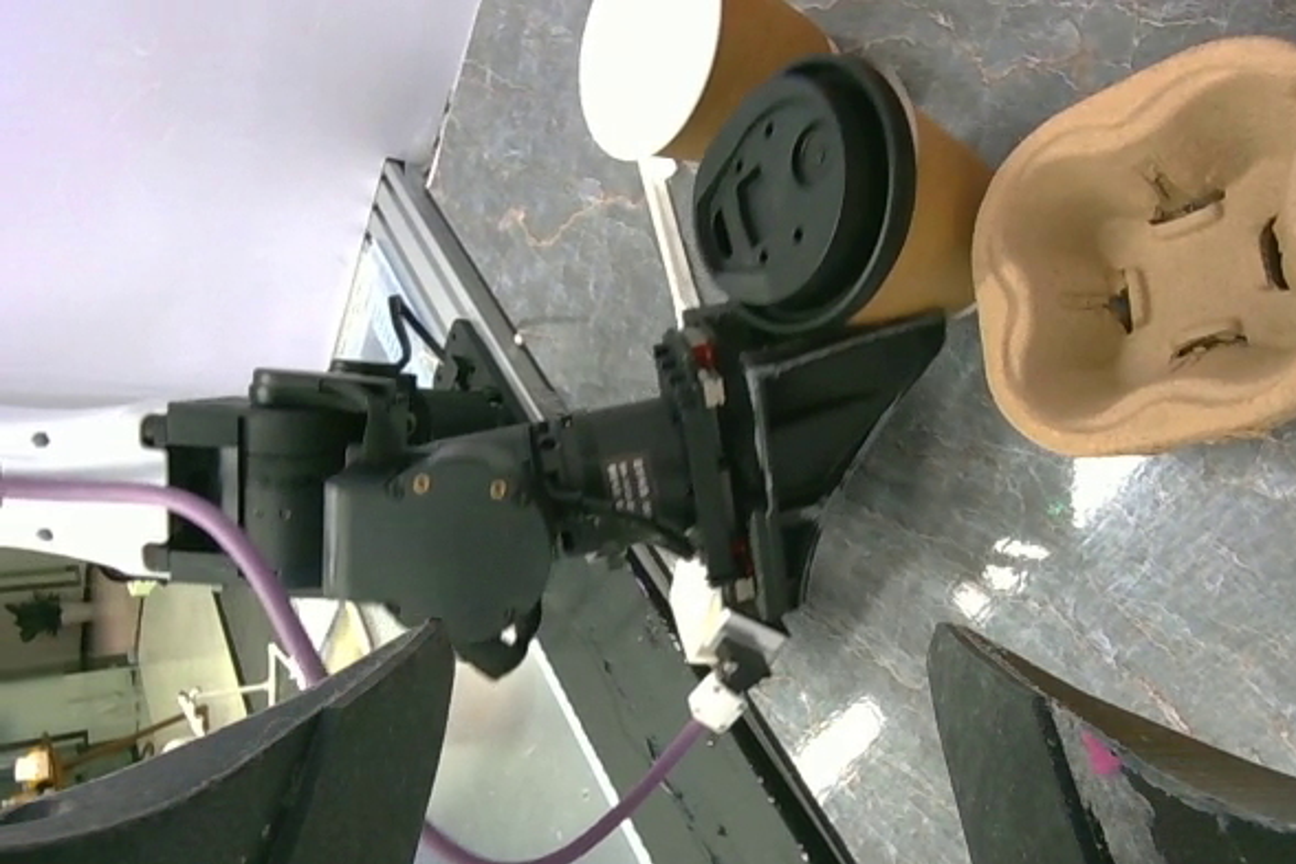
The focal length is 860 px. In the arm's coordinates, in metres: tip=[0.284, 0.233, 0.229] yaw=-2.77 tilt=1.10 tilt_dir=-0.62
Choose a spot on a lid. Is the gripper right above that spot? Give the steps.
Lid: at (804, 187)
Spot straight below the gripper: (1154, 575)
Offset right in the image ≈ -0.063 m
Offset up in the image ≈ 0.123 m
Image right, in the arm's axes = (cos(yaw), sin(yaw)) = (cos(-2.77), sin(-2.77)) = (-0.932, -0.363)
Image up, in the arm's axes = (-sin(yaw), cos(yaw)) = (0.363, -0.932)
Move = offset right * image right + offset up * image up = -0.063 * (-0.932, -0.363) + 0.123 * (0.363, -0.932) = (0.103, -0.092) m
New position = tip + move = (0.284, 0.233) + (0.103, -0.092) = (0.387, 0.141) m
Distance to move = sqrt(0.103^2 + (-0.092)^2) = 0.138 m
Lined up (within 0.02 m)? 0.138 >= 0.02, so no
